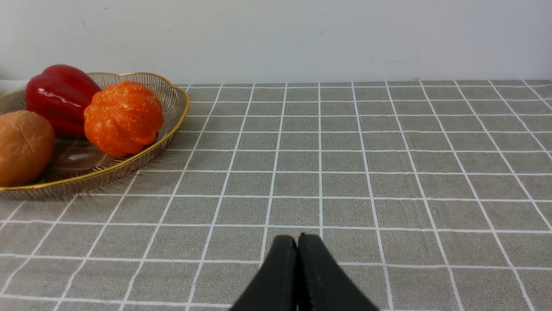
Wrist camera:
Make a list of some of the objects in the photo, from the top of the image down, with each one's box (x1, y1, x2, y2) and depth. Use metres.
1. red bell pepper: [25, 64, 101, 139]; 0.429 m
2. gold-rimmed basket: [0, 72, 190, 200]; 0.417 m
3. orange pumpkin: [84, 81, 163, 158]; 0.393 m
4. brown round gourd: [0, 110, 55, 187]; 0.374 m

